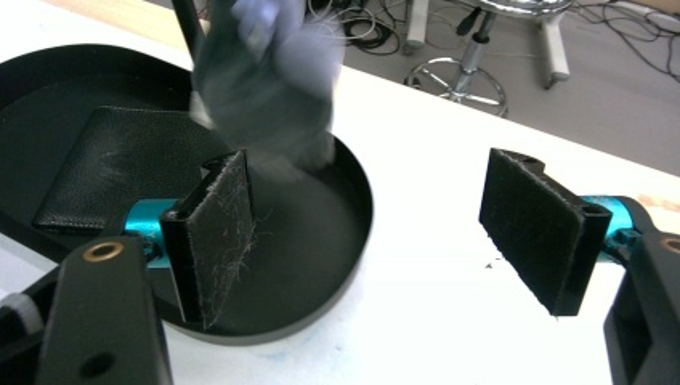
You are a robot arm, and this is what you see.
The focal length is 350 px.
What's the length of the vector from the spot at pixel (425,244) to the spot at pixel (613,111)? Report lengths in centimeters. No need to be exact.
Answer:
154 centimeters
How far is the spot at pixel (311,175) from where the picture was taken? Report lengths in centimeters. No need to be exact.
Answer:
25 centimeters
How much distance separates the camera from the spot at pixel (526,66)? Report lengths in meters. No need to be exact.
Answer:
1.45 meters
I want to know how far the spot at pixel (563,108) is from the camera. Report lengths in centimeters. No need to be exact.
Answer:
133 centimeters
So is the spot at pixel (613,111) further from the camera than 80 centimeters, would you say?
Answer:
yes
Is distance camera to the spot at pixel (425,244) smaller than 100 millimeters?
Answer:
no
